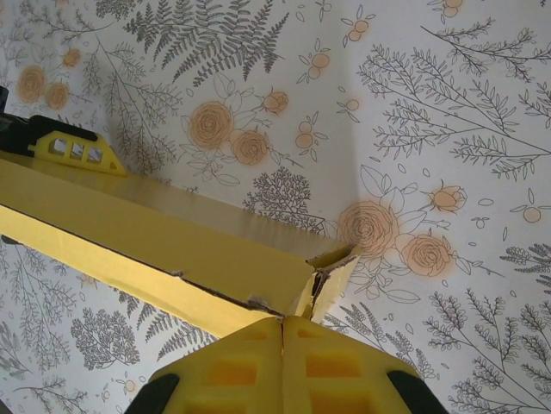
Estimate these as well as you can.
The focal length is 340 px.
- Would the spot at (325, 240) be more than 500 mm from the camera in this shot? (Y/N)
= N
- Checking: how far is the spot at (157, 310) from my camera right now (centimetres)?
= 27.3
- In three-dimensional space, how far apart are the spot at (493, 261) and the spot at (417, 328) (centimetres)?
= 6.2
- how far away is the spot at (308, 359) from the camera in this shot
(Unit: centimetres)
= 7.0
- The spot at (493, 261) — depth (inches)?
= 8.1
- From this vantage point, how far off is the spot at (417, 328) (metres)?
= 0.215
